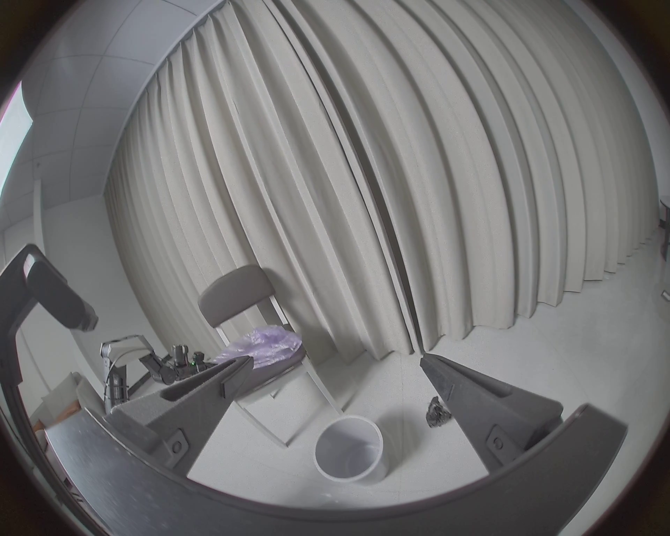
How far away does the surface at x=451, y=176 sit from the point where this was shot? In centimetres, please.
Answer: I'd say 59.6 centimetres.
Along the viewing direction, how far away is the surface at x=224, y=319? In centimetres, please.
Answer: 81.5 centimetres from the camera.
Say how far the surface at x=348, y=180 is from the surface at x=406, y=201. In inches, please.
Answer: Somewhere around 9.8 inches.
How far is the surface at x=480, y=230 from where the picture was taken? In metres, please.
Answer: About 0.617 metres.
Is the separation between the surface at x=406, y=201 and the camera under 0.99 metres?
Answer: yes
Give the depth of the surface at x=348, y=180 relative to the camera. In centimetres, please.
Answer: Maybe 67.8 centimetres.
